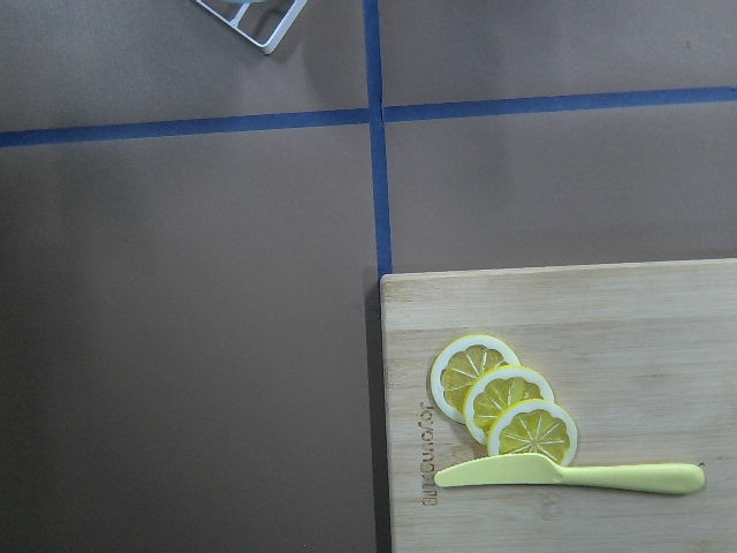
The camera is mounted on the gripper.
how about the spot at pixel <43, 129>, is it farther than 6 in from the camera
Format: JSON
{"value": true}

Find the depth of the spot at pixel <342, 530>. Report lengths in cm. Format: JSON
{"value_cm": 37.1}

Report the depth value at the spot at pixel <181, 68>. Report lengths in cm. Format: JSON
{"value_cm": 35.6}

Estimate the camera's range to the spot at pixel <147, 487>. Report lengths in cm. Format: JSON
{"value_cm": 37.3}

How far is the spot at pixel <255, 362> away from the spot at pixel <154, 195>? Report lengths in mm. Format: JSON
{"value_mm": 132}

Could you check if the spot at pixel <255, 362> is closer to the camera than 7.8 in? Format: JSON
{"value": false}

